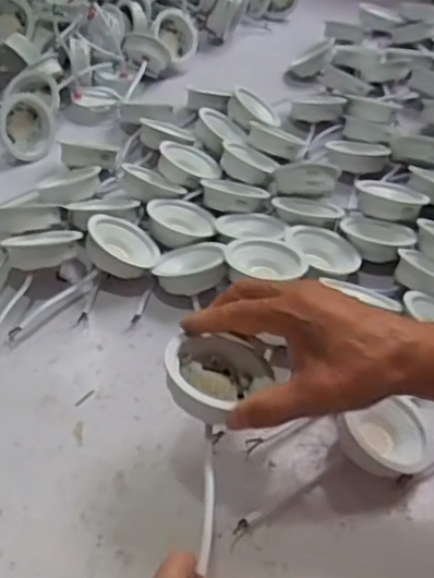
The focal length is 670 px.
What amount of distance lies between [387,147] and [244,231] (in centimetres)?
23.2

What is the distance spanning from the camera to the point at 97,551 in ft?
1.362

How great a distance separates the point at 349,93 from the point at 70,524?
26.55 inches

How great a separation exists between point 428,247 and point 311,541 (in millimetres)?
321

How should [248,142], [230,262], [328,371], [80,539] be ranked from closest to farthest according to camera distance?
[328,371] → [80,539] → [230,262] → [248,142]

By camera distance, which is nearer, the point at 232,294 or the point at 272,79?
the point at 232,294

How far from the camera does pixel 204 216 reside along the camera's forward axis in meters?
0.676

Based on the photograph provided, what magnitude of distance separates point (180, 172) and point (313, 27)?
0.557 metres

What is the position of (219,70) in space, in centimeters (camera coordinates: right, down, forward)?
(0.1, -31.8, 100.6)

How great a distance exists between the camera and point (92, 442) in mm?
479

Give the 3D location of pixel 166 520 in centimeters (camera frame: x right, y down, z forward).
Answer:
(-3.4, 15.5, 43.5)

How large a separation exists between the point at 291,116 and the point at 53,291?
1.390ft

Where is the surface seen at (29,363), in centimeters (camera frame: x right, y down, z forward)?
(-15.3, 6.1, 53.0)

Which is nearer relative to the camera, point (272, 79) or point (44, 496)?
point (44, 496)

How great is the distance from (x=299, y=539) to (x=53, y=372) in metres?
0.227

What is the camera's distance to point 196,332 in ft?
1.426

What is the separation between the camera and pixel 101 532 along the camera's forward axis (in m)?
0.425

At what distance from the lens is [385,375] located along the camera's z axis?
15.25 inches

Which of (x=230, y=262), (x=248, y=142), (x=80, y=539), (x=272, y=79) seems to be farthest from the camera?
(x=272, y=79)

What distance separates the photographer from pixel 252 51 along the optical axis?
3.542 ft

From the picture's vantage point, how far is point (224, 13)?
1037 mm

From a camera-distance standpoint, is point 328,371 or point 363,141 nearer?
point 328,371

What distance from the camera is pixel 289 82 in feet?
3.220
